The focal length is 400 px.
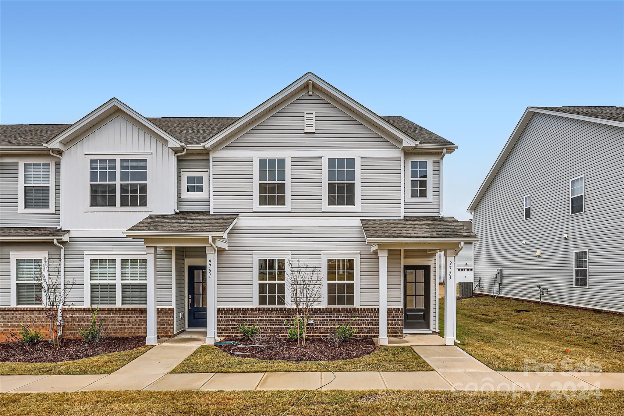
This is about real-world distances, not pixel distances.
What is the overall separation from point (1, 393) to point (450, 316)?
10.4 metres

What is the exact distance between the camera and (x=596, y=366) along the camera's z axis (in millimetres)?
9000

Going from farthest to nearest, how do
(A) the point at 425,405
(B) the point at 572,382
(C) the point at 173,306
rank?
(C) the point at 173,306 > (B) the point at 572,382 > (A) the point at 425,405

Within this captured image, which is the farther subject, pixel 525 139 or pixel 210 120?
pixel 525 139

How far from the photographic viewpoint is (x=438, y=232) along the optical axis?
11117mm

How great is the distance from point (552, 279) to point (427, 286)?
9.59 metres

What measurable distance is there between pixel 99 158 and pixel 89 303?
4470mm

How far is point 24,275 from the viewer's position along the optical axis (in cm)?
1248

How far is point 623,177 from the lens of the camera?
1446 centimetres

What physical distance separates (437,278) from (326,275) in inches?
141

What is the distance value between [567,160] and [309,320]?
14.0m

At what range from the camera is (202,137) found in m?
13.3

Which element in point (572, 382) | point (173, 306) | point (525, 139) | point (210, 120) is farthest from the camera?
point (525, 139)

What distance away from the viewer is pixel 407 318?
1294cm

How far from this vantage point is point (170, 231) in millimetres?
10828

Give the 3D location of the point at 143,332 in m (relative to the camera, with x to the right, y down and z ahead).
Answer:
(-5.07, 3.74, 12.02)

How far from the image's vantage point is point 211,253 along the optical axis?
11.3 m

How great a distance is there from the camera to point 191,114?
45.3 metres

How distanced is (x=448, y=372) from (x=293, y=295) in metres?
5.01

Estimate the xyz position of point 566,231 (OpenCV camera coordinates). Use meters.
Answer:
(11.40, 1.05, 17.86)

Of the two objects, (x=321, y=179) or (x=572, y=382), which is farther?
(x=321, y=179)

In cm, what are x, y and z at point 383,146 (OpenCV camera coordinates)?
(223, -192, 1242)

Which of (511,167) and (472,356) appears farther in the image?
(511,167)
